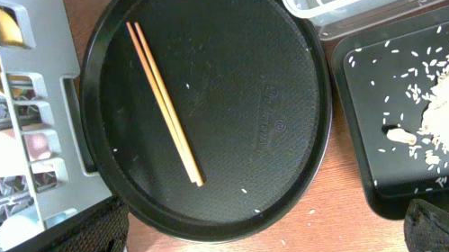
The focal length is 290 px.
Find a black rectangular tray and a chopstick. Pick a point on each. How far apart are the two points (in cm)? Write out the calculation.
Black rectangular tray: pixel (396, 175), depth ≈ 31.7 cm
Chopstick: pixel (144, 52), depth ≈ 40.6 cm
Offset in the image plane ≈ 34.6 cm
Depth offset = 40.6 − 31.7 = 8.9 cm
Distance = √(offset in the image plane² + depth offset²) = √(34.6² + 8.9²) = 35.7 cm
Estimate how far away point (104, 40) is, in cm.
42.0
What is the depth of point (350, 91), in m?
0.327
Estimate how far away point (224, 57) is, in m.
0.370
